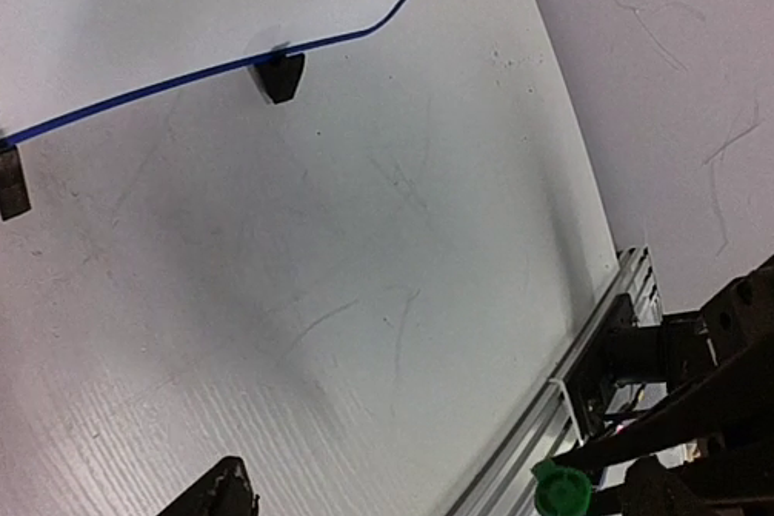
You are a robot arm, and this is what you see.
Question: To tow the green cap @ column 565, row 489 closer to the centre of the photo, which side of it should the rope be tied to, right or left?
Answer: Left

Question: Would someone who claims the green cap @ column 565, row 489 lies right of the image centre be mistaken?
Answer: No

